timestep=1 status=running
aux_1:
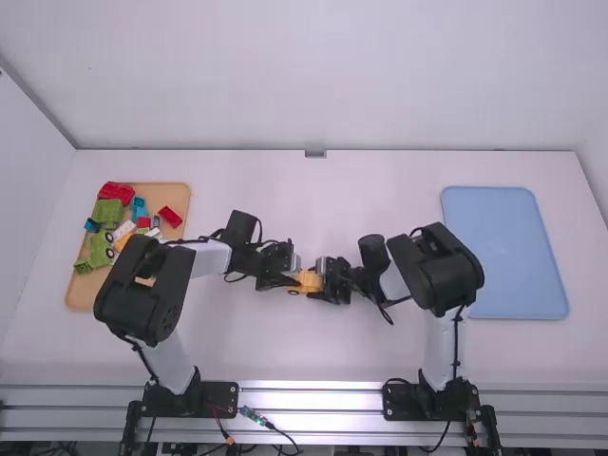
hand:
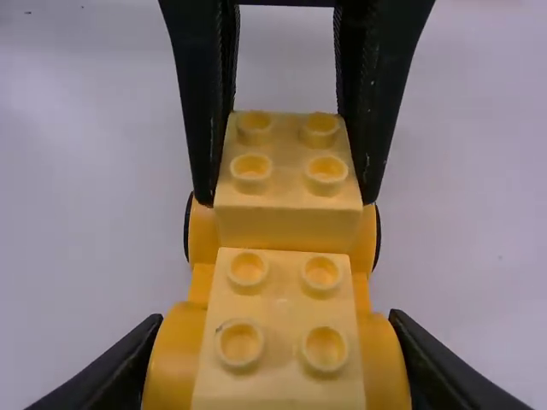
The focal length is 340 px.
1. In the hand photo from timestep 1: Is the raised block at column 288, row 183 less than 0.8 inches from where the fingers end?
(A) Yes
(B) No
B
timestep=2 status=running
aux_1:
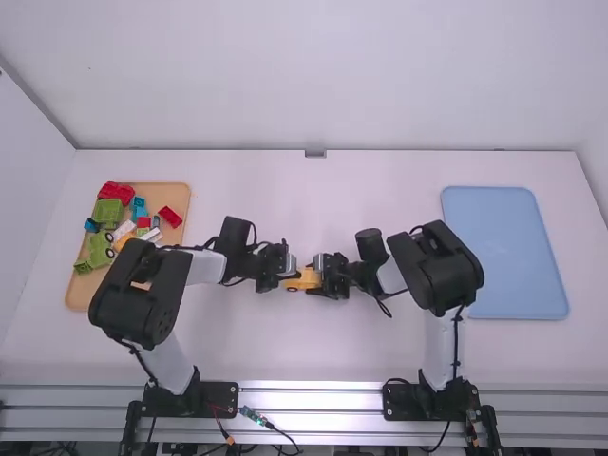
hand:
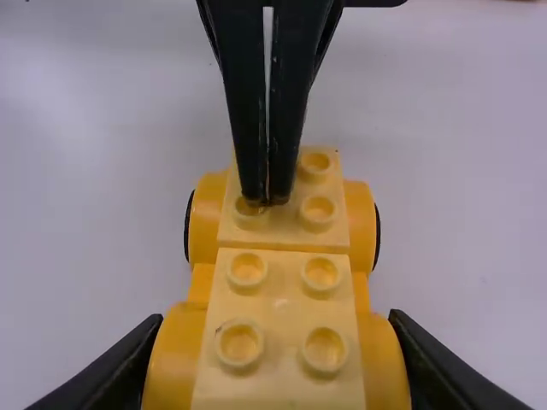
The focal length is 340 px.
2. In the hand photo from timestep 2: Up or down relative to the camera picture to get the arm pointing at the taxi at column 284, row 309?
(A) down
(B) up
B
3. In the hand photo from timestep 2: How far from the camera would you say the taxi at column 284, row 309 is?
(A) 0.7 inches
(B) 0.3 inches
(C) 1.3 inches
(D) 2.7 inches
D
